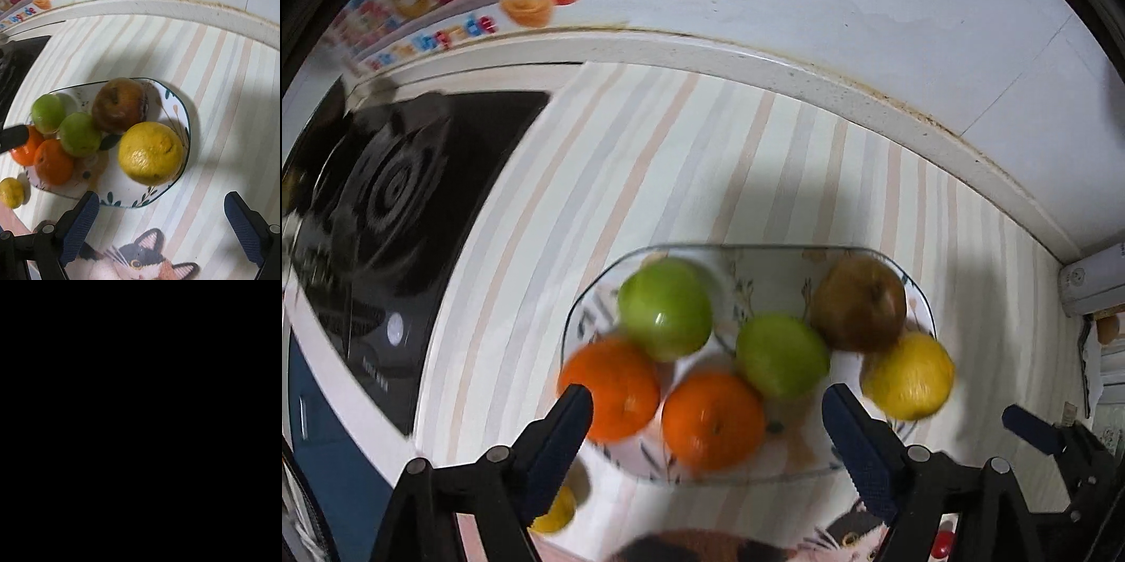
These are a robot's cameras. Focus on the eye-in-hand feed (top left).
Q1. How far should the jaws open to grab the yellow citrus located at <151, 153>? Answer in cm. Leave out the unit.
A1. 6.1

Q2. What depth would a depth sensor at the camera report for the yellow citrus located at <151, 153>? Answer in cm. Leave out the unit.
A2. 14.4

